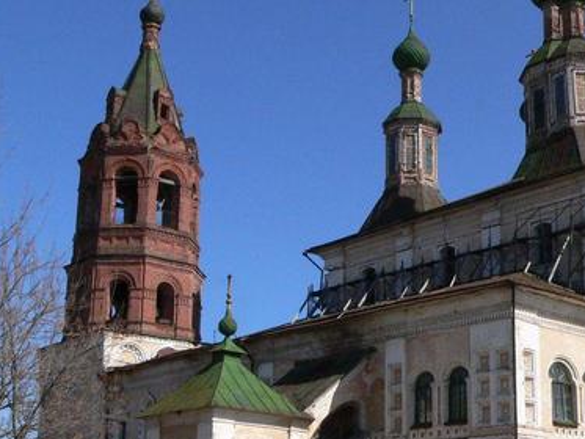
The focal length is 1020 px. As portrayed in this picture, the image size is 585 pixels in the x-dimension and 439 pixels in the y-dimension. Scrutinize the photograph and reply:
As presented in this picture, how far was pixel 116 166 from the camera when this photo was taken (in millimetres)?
34224

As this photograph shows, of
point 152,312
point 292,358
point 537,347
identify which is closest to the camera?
point 537,347

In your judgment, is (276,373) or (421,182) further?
(421,182)

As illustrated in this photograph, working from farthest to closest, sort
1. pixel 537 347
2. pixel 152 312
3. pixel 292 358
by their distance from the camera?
1. pixel 152 312
2. pixel 292 358
3. pixel 537 347

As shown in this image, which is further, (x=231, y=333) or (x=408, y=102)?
(x=408, y=102)

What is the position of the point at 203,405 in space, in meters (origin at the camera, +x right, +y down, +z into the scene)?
(-1.91, 3.99, 21.96)

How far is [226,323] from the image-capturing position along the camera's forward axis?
2555cm

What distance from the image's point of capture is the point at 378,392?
2459 cm

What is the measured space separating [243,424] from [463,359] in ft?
16.7

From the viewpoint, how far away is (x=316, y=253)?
110ft

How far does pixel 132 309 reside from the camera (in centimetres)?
3321

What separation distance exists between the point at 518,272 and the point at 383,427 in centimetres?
536

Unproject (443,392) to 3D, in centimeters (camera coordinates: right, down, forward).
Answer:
(344, 396, 2311)

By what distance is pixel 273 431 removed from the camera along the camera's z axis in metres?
22.7

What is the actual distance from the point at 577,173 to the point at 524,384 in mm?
6497

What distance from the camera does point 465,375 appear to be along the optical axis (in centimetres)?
2273

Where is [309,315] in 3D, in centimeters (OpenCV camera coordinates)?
(54, 304, 3213)

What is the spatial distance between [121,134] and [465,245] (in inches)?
494

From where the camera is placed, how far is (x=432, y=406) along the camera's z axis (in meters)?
23.3

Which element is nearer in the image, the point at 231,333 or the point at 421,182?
the point at 231,333

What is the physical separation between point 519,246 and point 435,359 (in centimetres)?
479

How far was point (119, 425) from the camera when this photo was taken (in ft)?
110

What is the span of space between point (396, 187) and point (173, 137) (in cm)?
772
